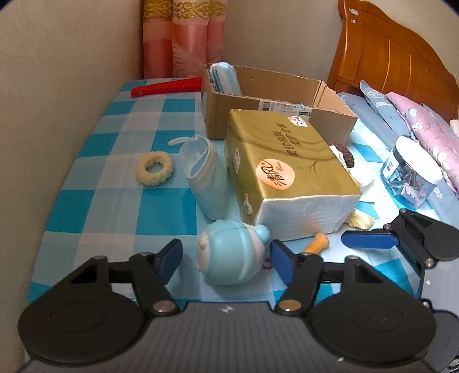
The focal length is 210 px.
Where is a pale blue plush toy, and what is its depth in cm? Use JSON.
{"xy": [231, 249], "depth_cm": 12.8}
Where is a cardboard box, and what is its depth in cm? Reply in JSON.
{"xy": [265, 89], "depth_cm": 35.6}
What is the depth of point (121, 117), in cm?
30.4
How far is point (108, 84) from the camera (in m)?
0.318
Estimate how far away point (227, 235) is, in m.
0.132
